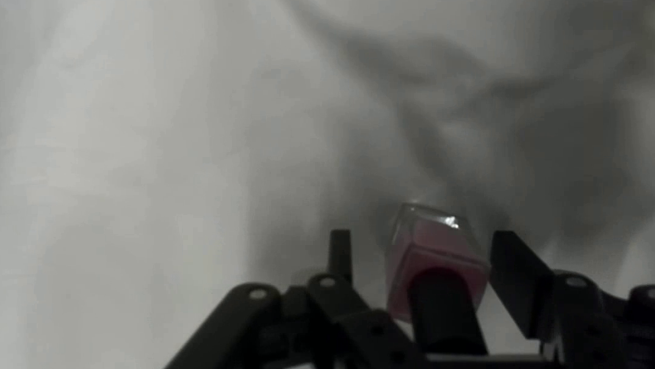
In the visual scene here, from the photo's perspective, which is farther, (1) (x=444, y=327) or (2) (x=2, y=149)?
(2) (x=2, y=149)

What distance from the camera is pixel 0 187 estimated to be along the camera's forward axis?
19.5cm

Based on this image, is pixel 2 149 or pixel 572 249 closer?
pixel 572 249

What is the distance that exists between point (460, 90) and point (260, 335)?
0.11 m

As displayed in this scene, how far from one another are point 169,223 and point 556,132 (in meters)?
0.15

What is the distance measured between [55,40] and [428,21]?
0.455ft

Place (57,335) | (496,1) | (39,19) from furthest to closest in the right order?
(57,335)
(39,19)
(496,1)

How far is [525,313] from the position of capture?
13.5 centimetres

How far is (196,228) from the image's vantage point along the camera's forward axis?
0.613ft

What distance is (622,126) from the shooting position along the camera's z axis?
0.15m

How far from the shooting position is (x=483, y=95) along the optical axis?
0.516 feet

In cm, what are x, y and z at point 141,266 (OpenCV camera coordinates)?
(-8.0, 3.5, 19.5)

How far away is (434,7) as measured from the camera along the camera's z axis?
0.15 m

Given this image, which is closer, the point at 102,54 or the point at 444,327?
the point at 444,327

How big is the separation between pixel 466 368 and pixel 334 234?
73 mm

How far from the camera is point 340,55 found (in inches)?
6.33

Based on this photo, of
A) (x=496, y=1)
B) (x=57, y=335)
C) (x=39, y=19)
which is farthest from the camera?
(x=57, y=335)

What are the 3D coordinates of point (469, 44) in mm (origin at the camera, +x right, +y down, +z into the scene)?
(49, -48, 154)

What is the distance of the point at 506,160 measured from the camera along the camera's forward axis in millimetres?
162

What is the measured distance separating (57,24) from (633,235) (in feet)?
0.75

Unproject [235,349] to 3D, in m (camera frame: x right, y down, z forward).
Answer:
(-0.020, 0.035, 0.096)

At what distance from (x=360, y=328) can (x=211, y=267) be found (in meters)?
0.11

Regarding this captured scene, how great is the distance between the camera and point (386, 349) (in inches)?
3.50
